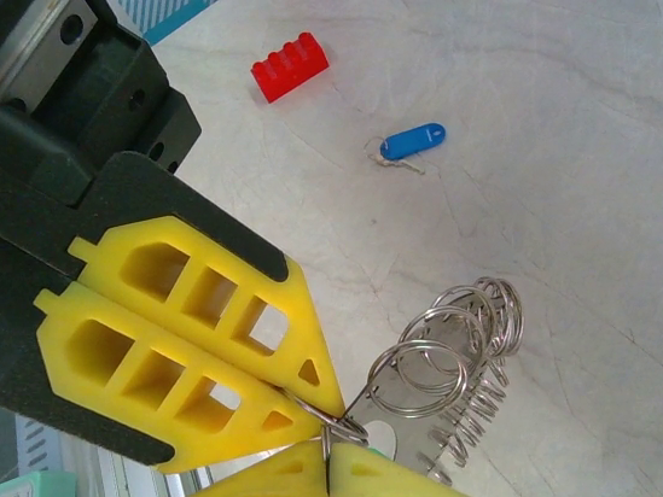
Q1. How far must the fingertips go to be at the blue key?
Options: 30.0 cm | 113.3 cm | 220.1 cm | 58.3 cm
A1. 30.0 cm

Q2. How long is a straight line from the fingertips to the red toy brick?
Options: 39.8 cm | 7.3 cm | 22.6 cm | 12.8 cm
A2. 39.8 cm

